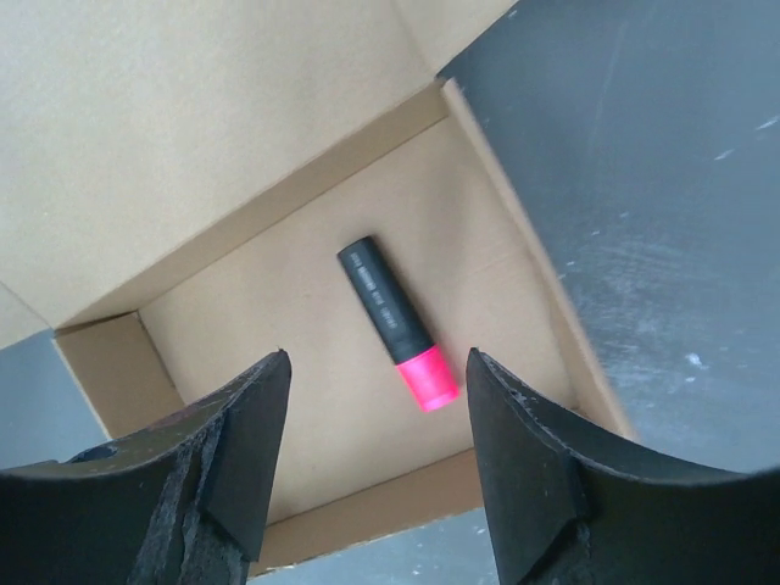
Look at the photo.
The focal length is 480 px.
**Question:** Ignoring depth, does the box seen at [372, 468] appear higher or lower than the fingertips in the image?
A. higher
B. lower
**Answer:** B. lower

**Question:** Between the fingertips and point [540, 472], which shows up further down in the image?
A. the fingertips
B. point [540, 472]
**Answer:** B. point [540, 472]

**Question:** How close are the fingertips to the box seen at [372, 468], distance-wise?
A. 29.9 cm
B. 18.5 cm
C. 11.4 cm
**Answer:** B. 18.5 cm

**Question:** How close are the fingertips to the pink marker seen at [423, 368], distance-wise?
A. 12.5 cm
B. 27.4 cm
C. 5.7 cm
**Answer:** A. 12.5 cm

